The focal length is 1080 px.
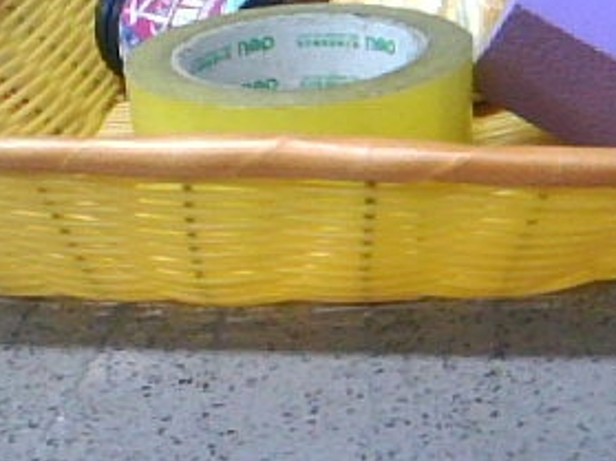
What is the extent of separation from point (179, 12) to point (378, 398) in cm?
22.9

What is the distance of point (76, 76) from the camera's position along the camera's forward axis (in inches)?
18.21

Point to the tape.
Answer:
[294, 76]

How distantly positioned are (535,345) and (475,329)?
0.057ft

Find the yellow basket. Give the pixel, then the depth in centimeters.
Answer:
(270, 219), 28.4 centimeters

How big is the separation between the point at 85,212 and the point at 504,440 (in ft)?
0.406

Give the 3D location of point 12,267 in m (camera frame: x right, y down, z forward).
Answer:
(-0.086, 0.011, 0.317)

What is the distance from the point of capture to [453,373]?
0.279 meters

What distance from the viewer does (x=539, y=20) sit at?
0.317 m

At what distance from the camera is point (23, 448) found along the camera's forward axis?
26.4cm

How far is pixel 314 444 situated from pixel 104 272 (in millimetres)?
90

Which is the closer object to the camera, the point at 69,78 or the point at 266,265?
the point at 266,265

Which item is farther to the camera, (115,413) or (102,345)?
(102,345)

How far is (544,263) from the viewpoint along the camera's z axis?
11.66 inches

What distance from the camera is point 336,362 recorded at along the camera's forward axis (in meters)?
0.288

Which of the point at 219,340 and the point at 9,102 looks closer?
the point at 219,340

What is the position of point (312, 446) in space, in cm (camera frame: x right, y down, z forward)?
(0.1, 5.2, 25.6)

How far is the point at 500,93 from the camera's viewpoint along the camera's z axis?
352 mm

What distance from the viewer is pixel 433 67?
0.325m
